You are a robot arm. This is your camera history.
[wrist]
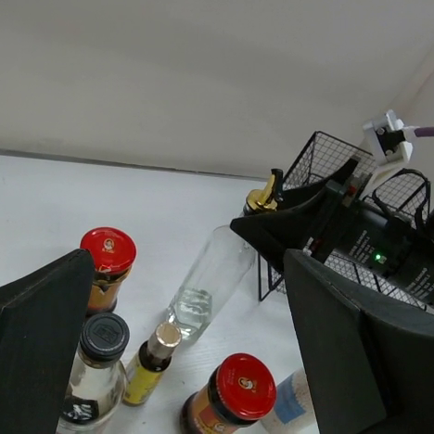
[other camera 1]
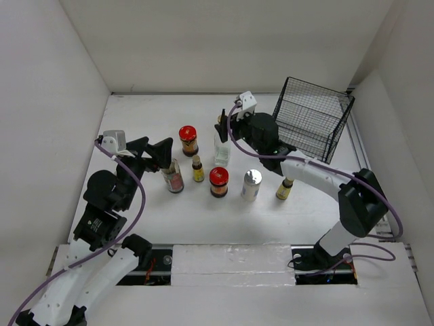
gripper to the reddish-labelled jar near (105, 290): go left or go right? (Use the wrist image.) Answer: left
